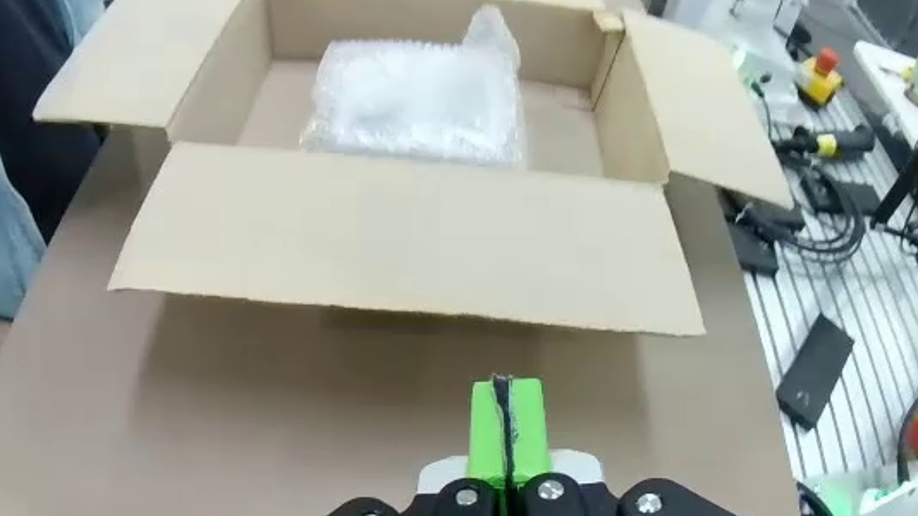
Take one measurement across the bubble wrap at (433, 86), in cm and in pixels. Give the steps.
True size ≈ 17.1 cm
Opposite edges: (315, 86), (518, 86)
Apparent size = 518 - 315 = 203 px
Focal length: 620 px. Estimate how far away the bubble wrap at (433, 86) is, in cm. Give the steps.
Depth = focal length × true size / apparent size = 620 × 17.1 / 203 = 52.2 cm
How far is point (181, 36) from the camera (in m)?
0.46
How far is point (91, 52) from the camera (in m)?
0.43
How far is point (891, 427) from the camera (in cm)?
58.5
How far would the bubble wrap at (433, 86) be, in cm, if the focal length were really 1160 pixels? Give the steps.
Depth = focal length × true size / apparent size = 1160 × 17.1 / 203 = 97.7 cm
